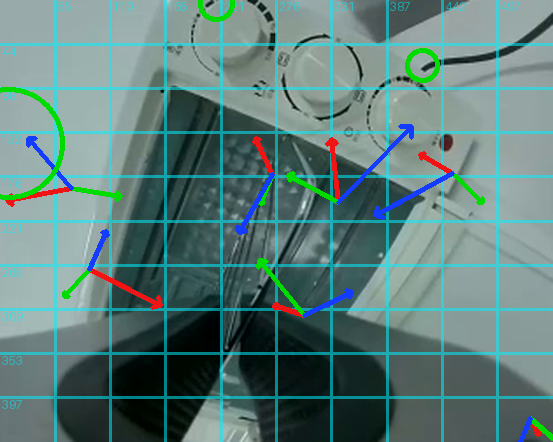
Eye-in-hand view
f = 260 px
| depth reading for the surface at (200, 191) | 42.9 cm |
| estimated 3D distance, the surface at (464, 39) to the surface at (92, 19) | 70.8 cm |
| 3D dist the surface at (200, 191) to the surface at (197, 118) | 22.3 cm |
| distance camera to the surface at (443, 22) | 26.9 cm |
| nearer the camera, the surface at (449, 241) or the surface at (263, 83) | the surface at (263, 83) |
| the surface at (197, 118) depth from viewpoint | 21.8 cm |
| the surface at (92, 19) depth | 39.8 cm |
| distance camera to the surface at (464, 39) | 23.4 cm |
